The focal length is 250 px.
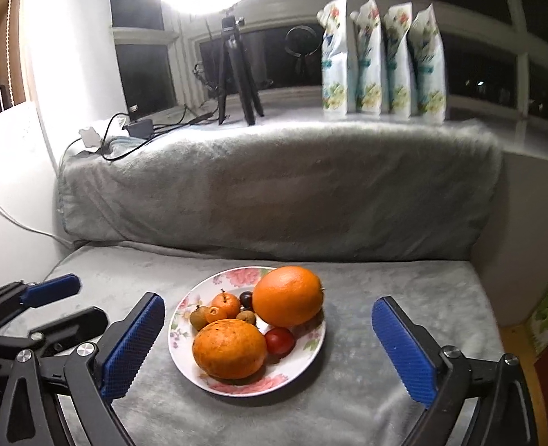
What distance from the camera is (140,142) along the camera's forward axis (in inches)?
14.97

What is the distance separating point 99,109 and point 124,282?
1.671ft

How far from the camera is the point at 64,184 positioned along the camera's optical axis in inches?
16.83

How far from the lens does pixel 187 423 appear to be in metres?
0.183

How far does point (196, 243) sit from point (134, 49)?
84.3 centimetres

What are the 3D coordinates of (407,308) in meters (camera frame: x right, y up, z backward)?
(0.170, -0.108, -0.274)

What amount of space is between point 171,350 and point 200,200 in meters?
0.212

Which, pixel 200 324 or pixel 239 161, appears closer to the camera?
pixel 200 324

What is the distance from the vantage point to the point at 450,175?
0.875ft

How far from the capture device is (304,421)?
0.597 ft

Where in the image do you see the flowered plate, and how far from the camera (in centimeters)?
(224, 388), 20.0 centimeters

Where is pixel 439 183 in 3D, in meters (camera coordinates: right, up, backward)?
(0.218, 0.052, -0.278)

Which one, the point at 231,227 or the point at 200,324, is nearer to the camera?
the point at 200,324

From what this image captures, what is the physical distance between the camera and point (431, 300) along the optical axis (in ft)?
0.897

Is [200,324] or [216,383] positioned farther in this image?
[200,324]

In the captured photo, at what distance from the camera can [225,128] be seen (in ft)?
1.190

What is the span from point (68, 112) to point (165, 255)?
46.6cm

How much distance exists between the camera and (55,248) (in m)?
0.439
